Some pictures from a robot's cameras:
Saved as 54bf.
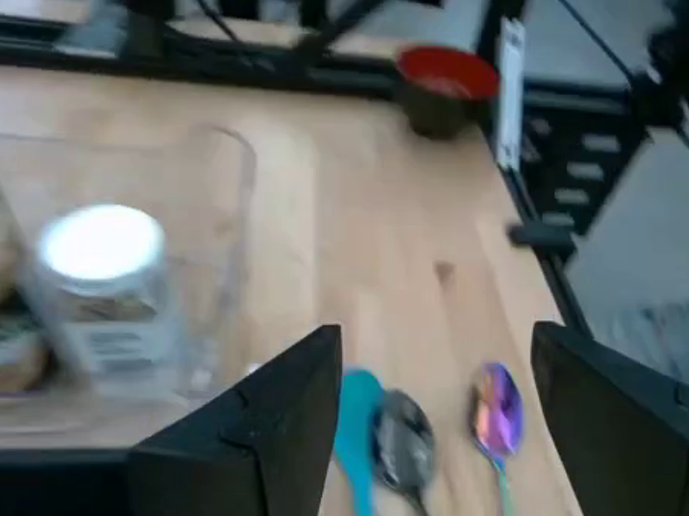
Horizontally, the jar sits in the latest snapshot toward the left.
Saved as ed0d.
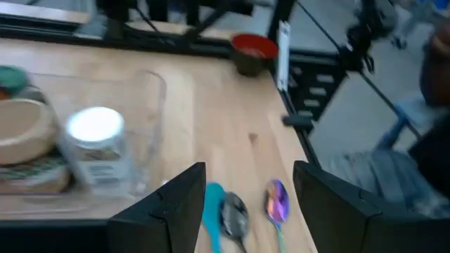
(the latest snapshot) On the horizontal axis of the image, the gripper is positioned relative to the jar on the right.
